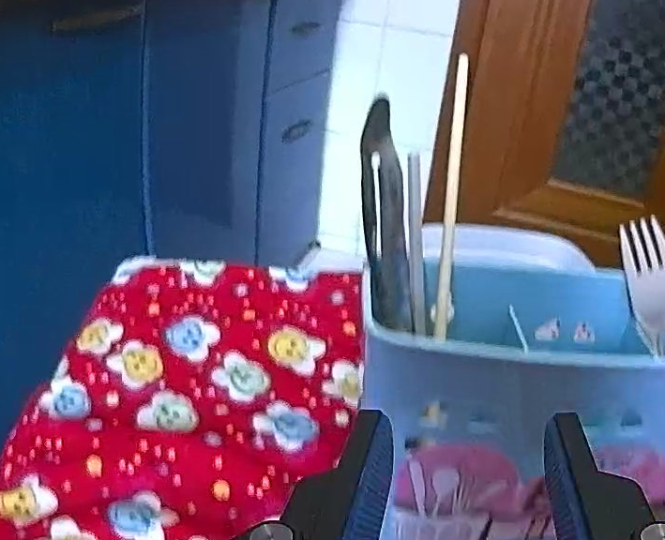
Input: Measure how far the surface at x=410, y=63 and the surface at x=628, y=537 are from each other. [centimeters]
Output: 141.2 cm.
Input: Measure how far the surface at x=161, y=474 and the surface at x=138, y=233 are from each other. [centimeters]
Output: 56.0 cm.
Input: Measure how far the surface at x=472, y=6 and the surface at x=394, y=391 are from each other. [centimeters]
Output: 126.2 cm.
Input: Could you estimate how far the surface at x=472, y=6 is from the camera? [centimeters]
Output: 123.5 cm.
Input: So how far away from us is the surface at x=232, y=412 in this picture? [centimeters]
Output: 34.6 cm.
